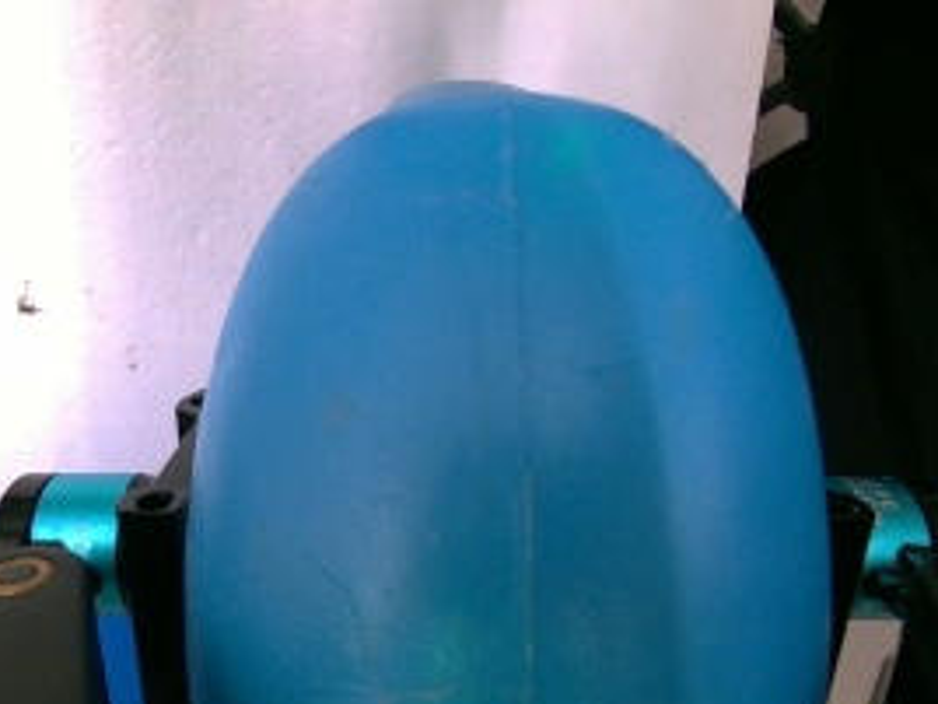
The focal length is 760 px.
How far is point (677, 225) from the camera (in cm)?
7.2
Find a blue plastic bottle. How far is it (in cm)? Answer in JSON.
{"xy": [509, 562], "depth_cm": 6.2}
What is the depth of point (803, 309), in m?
0.358
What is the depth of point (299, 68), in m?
0.249
